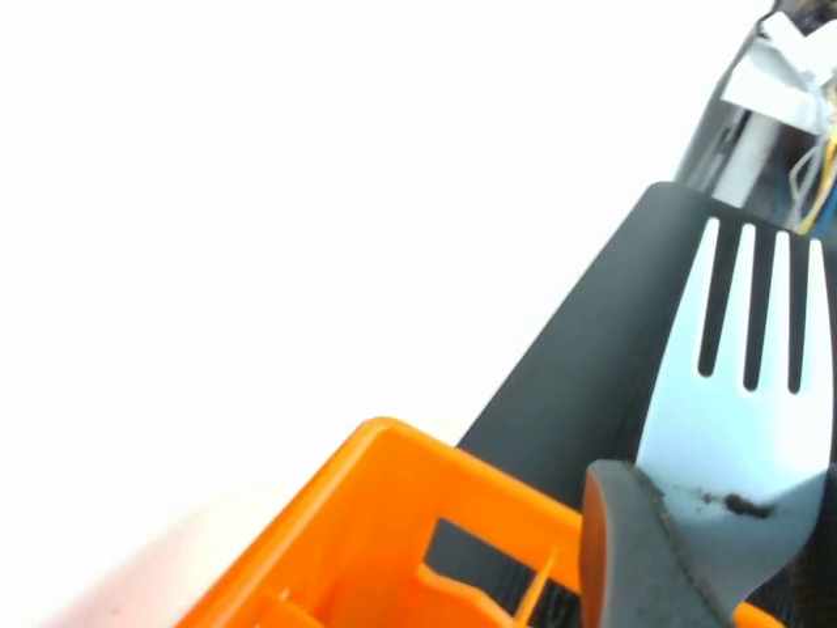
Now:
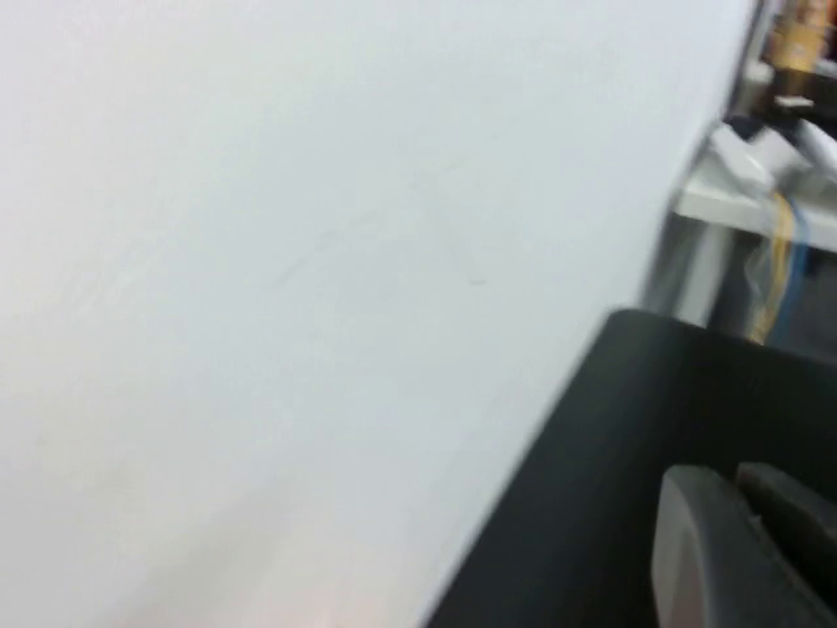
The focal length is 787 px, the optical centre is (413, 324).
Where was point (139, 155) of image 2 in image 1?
out of view
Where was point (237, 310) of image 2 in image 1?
out of view
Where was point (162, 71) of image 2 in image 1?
out of view
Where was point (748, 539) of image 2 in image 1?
on the gripper
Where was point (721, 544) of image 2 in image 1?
on the gripper
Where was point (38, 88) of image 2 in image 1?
out of view
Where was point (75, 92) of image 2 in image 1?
out of view
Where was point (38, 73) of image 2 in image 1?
out of view
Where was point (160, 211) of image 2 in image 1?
out of view
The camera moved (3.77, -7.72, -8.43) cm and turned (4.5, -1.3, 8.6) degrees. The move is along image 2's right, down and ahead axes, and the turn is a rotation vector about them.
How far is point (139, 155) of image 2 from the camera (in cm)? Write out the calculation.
In image 1: out of view, so can't triangulate
Depth by eye ≈ 16.0 cm
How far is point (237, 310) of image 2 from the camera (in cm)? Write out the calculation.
In image 1: out of view, so can't triangulate
Depth by eye ≈ 20.8 cm
